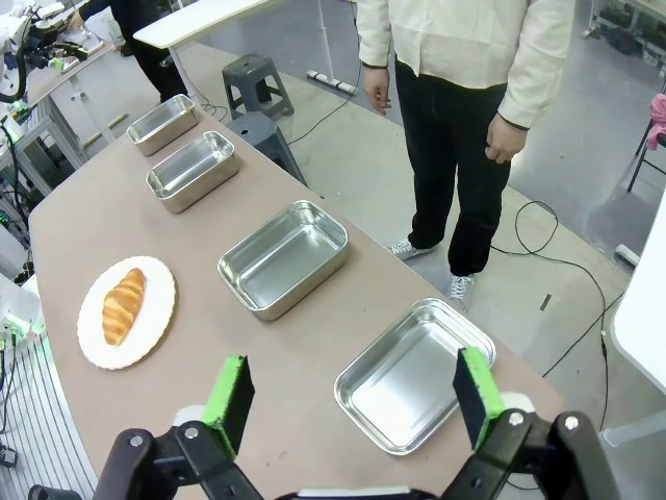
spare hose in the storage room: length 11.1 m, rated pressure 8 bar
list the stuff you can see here A croissant on a white plate, metal trays, a table, gripper jaws with green on them, stools, cables and a person standing by.
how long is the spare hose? 11.1 m
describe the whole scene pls A robot gripper with two dark jaws reaches over a tan table holding a row of metal trays and a plated croissant. Someone in a cream top and black pants stands on the far side. Stools, cables and other tables are around the room.
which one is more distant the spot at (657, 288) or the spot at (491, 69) The spot at (491, 69) is more distant.
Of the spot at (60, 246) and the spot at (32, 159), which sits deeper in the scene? It's the spot at (32, 159).
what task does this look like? Probably a robot pick-and-place setup, maybe moving the bread between the plate and a metal tray.
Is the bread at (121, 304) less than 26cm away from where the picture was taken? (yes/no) No.
